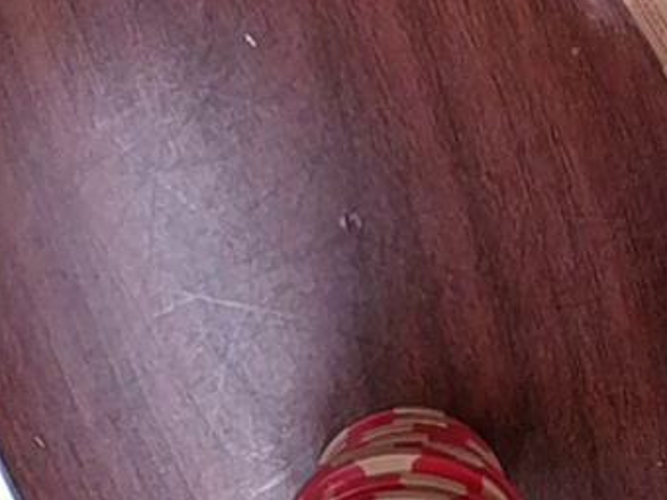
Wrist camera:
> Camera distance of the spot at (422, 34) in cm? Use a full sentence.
Along the camera's viewing axis, the spot at (422, 34) is 12.7 cm out.
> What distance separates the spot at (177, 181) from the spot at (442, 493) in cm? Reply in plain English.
Straight-line distance, the spot at (177, 181) to the spot at (442, 493): 8.1 cm.
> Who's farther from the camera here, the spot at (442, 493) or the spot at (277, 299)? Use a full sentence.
Comparing the spot at (442, 493) with the spot at (277, 299), the object at greater depth is the spot at (277, 299).
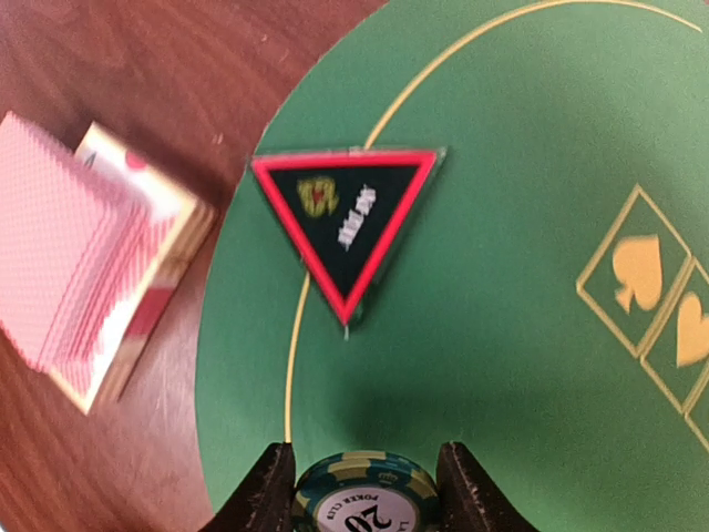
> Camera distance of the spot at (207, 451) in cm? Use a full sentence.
Along the camera's viewing axis, the spot at (207, 451) is 12.2 cm out.
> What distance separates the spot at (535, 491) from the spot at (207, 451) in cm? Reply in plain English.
Straight-line distance, the spot at (535, 491) to the spot at (207, 451): 12.7 cm.
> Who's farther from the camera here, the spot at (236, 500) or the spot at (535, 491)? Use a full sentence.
Comparing the spot at (236, 500) with the spot at (535, 491), the object at greater depth is the spot at (535, 491).
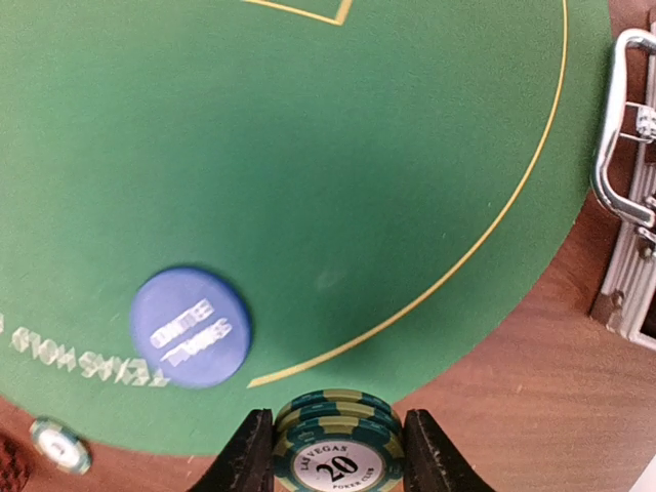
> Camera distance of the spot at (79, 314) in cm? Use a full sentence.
Along the camera's viewing axis, the spot at (79, 314) is 11.8 cm out.
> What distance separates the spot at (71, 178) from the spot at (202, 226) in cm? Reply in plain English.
Straight-line distance, the spot at (71, 178) to the spot at (202, 226): 6.0 cm.
